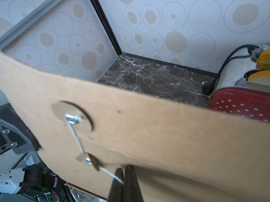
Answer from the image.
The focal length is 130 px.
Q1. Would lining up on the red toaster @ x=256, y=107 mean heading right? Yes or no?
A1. Yes

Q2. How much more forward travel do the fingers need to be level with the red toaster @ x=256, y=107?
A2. Around 17.6 centimeters

